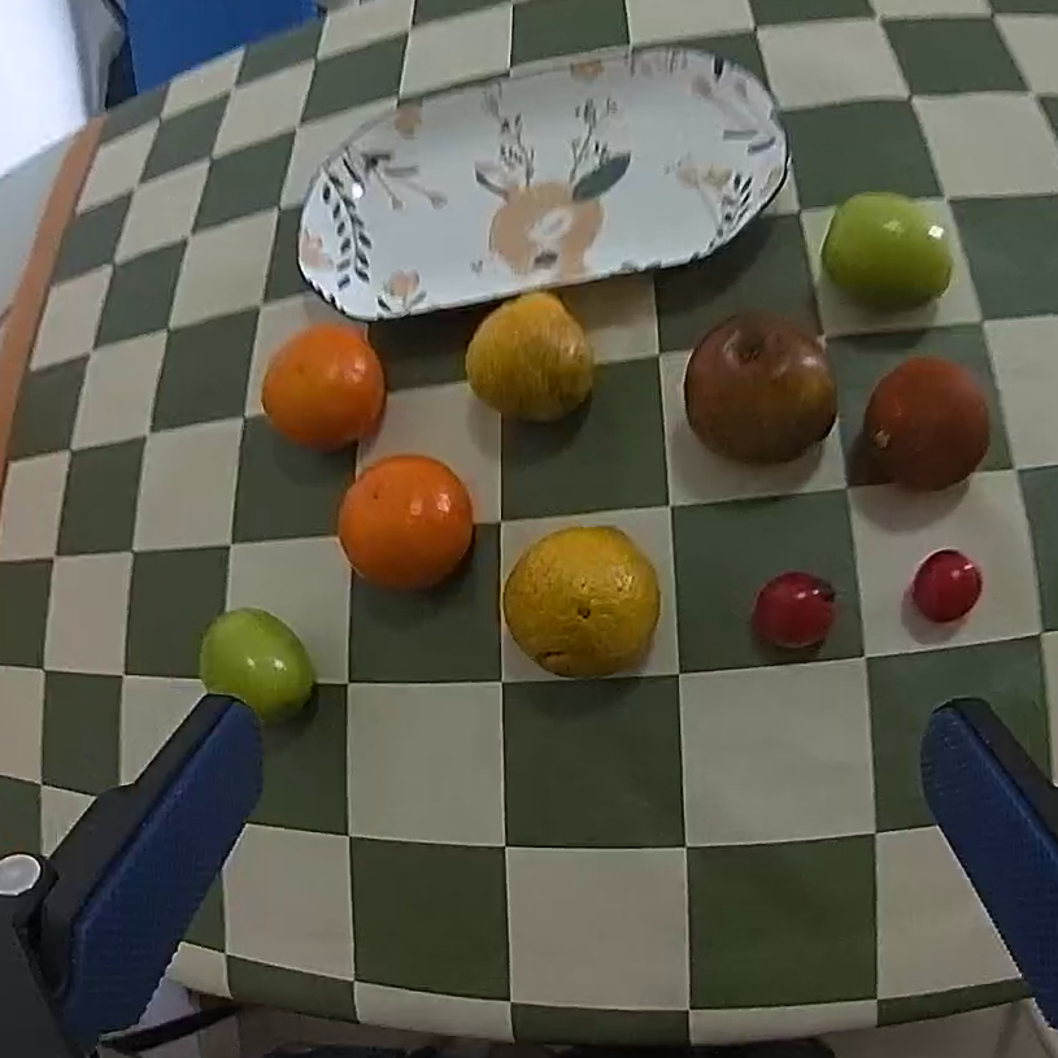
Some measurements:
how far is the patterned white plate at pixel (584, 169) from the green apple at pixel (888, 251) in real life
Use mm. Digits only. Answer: 175
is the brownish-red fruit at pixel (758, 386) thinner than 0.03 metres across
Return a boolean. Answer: false
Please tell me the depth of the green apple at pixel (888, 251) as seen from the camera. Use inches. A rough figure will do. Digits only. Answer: 13
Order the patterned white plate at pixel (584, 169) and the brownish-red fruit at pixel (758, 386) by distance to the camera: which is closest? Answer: brownish-red fruit
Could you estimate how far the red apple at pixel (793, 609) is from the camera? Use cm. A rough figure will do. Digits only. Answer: 30
